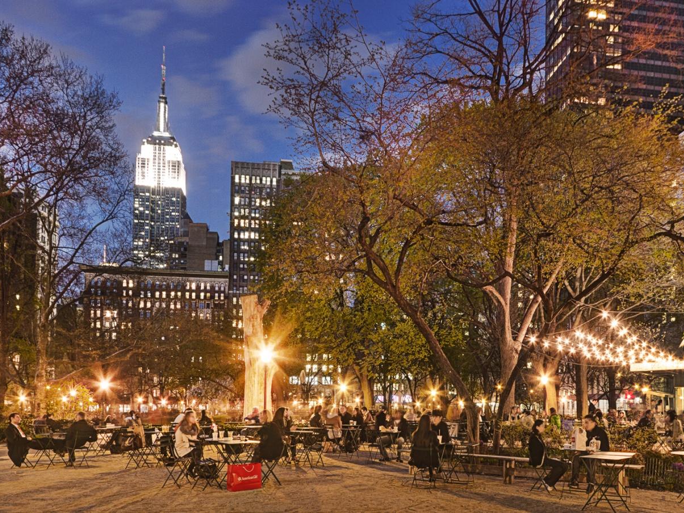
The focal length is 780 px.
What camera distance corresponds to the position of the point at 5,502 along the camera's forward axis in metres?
11.9

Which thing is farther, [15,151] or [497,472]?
[15,151]

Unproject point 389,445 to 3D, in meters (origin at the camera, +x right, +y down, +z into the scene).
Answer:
(1.29, 5.07, 20.83)

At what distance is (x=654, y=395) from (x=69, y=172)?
4288 cm

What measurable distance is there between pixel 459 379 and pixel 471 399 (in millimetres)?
718

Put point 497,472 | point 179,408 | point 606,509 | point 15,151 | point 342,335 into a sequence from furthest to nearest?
point 179,408 → point 342,335 → point 15,151 → point 497,472 → point 606,509

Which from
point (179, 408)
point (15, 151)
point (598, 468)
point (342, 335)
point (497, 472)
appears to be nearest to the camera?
point (598, 468)

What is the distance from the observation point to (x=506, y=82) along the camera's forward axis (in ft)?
60.2

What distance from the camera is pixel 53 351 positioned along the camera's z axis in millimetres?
45201

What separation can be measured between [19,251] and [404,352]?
1971 centimetres

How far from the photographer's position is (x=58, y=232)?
121 ft

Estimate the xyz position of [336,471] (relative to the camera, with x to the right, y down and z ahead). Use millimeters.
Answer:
(-104, 4776, 17304)

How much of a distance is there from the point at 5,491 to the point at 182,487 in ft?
9.51

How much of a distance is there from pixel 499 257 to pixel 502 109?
368 cm

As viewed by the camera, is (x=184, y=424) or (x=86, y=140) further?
(x=86, y=140)

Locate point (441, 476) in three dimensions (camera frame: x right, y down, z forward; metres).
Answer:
(2.00, 4.42, 15.51)

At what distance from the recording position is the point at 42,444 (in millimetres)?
18518

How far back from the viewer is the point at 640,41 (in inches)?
692

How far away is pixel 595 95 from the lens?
1978 cm

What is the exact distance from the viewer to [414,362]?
37821mm

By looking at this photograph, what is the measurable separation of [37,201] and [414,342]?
16951mm

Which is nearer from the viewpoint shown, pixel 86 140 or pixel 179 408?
pixel 86 140

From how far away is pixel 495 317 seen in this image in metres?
32.1
